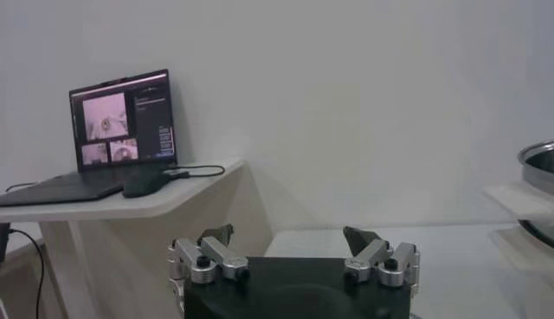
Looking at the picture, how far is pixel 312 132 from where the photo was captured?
69.4cm

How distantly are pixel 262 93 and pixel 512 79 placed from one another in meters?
0.532

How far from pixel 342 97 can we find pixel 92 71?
746 mm

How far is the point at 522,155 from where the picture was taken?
350 mm

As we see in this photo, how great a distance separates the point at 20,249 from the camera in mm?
1002

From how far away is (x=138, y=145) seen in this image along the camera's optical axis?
2.607 ft

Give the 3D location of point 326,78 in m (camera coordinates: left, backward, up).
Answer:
(-0.113, -0.665, 0.192)

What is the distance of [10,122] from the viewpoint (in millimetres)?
980

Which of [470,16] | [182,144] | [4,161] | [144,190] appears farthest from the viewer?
[4,161]

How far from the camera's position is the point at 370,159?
666 mm

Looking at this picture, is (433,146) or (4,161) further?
(4,161)

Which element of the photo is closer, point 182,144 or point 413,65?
point 413,65

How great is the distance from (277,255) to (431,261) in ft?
1.005

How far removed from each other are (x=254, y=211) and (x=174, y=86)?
407 mm

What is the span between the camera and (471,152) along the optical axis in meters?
0.606

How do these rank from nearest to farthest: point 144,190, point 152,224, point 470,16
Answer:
point 144,190, point 470,16, point 152,224

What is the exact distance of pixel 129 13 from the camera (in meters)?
0.784

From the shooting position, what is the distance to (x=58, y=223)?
876 mm

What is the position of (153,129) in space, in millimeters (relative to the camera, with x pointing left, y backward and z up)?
(341, -776, 85)

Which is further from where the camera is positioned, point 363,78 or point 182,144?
point 182,144

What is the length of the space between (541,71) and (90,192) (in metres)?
0.912

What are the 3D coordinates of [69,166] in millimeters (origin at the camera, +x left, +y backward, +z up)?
(693, -936, -20)

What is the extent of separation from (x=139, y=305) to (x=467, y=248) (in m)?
0.981
